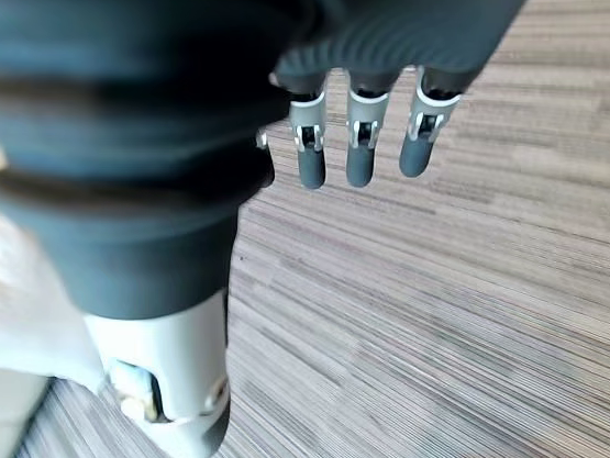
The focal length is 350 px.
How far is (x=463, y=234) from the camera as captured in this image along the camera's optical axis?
0.658 m

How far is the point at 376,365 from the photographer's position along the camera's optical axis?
2.110ft

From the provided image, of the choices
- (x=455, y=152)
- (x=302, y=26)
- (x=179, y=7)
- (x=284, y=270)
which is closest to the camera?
(x=179, y=7)

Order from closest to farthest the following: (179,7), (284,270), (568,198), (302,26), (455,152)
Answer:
(179,7)
(302,26)
(568,198)
(455,152)
(284,270)

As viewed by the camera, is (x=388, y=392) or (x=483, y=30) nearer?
(x=483, y=30)

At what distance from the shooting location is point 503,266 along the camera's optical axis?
1.991ft

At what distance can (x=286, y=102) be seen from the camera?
69mm

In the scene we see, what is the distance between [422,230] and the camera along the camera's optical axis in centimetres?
69.9

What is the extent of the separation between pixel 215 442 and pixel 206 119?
0.249 ft

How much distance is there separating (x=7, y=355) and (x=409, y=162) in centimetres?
104.4

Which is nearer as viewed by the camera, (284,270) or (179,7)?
(179,7)

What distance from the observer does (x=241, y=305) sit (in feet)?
2.771

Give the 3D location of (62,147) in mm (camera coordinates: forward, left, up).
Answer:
(43, 30, 10)

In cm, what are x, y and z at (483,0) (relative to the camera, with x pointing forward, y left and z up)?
(7.3, -3.5, 4.5)

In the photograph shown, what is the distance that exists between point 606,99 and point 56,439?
1.526 metres

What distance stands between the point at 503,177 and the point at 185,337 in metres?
0.724

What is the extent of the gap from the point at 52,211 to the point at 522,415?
0.655 m

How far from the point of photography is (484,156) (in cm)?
69.3

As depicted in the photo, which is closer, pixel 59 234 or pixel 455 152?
pixel 59 234

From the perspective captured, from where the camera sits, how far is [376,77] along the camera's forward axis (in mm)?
110

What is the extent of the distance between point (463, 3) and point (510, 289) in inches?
24.32

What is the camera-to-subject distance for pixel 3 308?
2.570 feet

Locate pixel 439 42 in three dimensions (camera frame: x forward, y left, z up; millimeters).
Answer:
(83, -30, 42)
